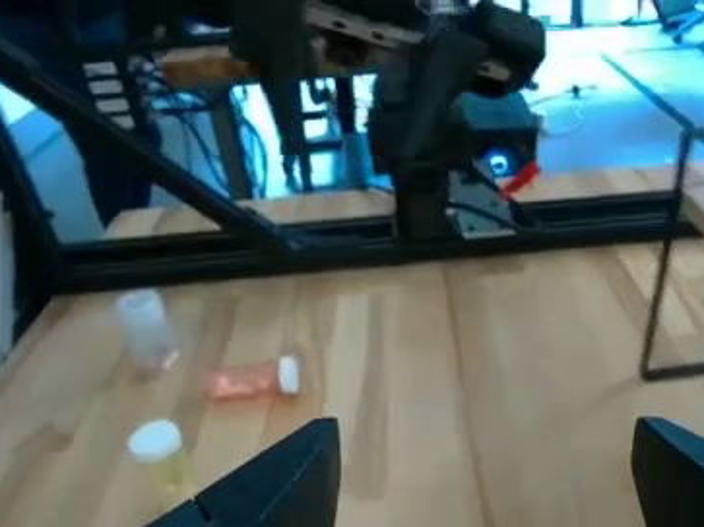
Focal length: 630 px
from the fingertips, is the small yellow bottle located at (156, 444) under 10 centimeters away nope
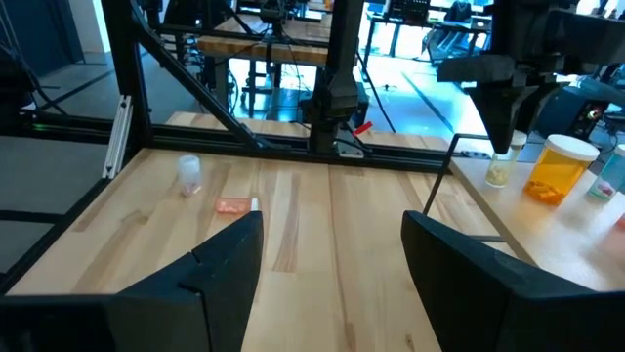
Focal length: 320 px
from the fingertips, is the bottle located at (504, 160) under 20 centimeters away nope
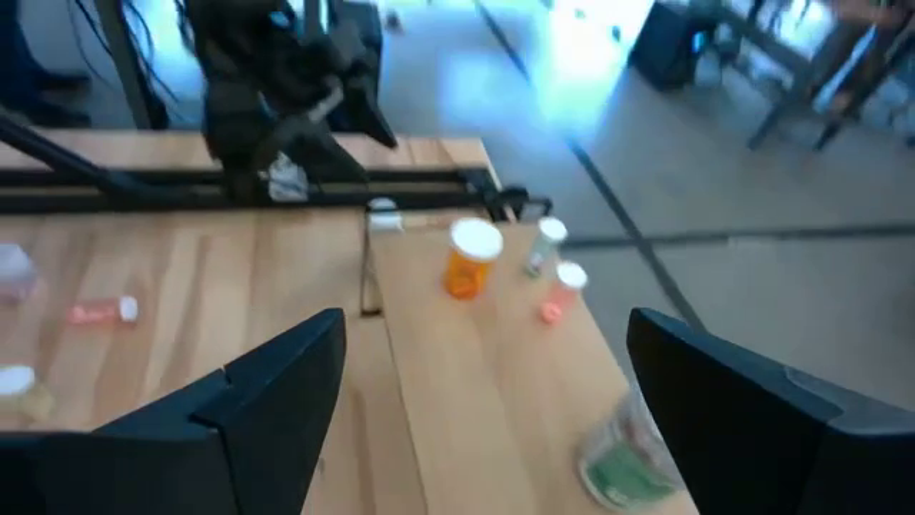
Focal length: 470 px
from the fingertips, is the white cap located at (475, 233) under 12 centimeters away nope
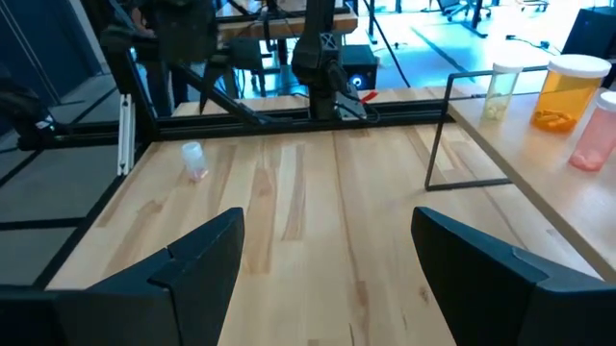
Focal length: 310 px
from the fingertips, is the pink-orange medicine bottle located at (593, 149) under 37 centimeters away yep
